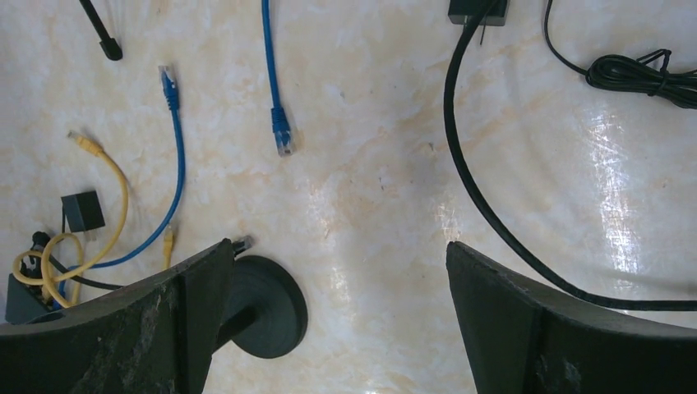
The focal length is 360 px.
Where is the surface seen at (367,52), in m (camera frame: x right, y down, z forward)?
(0.015, -0.115, 0.278)

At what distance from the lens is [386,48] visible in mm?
271

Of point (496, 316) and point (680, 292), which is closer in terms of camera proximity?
point (496, 316)

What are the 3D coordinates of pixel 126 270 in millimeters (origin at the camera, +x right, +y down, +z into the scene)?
(-290, 93, 461)

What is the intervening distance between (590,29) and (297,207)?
0.255 m

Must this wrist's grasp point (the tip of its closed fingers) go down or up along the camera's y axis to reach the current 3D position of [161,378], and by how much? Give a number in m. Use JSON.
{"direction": "down", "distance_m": 0.026}

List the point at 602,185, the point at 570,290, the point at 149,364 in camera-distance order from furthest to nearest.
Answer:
the point at 602,185, the point at 570,290, the point at 149,364

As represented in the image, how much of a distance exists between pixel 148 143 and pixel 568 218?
1.361 ft

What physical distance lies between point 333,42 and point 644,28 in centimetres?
20.6

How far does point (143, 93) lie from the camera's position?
386 mm

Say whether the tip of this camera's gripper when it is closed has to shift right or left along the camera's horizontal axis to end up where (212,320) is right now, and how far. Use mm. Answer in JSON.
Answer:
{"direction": "left", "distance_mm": 44}

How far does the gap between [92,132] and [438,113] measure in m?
0.421

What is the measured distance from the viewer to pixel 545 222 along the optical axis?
24.9cm

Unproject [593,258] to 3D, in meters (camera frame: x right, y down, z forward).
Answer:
(0.168, 0.041, 0.242)

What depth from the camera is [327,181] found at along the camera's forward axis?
0.314 meters

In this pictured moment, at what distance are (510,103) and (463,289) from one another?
0.553ft

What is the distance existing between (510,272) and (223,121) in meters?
0.312

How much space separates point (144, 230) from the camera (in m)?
0.430

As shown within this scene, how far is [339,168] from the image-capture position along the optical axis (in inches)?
12.09

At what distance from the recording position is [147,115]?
0.390m

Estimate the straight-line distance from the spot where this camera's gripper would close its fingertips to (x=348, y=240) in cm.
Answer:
16.9

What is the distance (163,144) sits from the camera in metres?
0.388

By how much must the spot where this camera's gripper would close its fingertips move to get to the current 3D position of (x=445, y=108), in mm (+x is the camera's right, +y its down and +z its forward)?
(62, -75, 65)

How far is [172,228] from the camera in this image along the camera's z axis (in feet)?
1.340

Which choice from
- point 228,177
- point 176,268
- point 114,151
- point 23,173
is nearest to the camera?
point 176,268

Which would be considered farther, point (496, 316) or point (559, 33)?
point (559, 33)

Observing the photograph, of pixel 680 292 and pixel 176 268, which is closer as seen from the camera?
pixel 176 268
